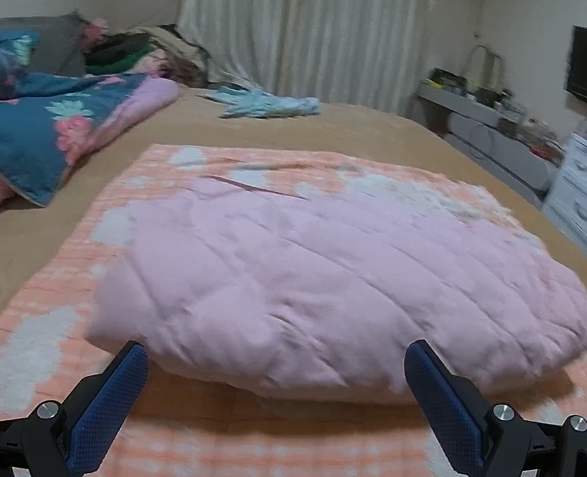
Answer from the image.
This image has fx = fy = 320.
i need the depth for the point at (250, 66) That's 248.8 cm.
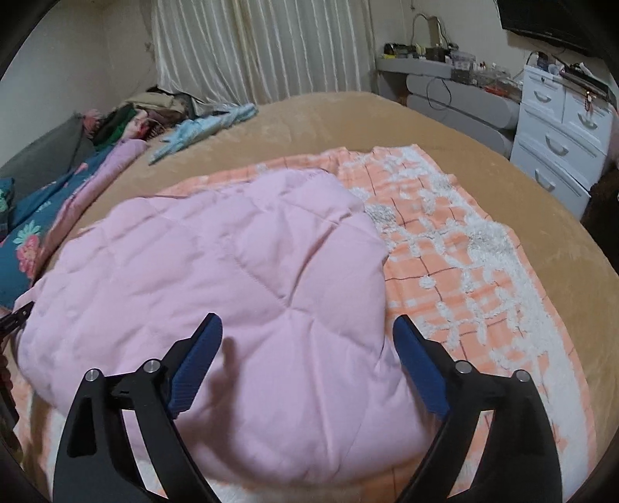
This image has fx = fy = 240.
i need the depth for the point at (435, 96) That's 121.7 cm.
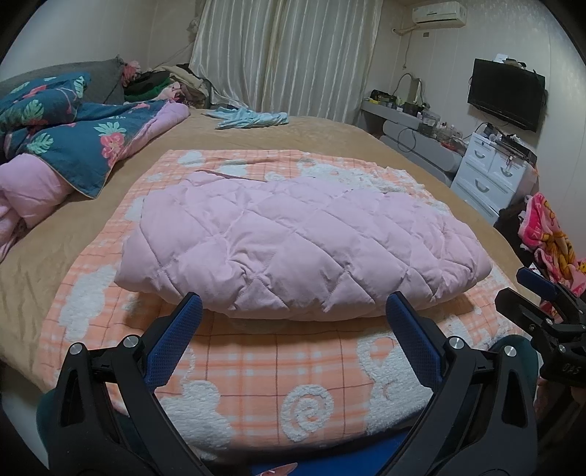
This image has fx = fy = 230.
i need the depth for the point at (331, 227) That's 28.8 cm.
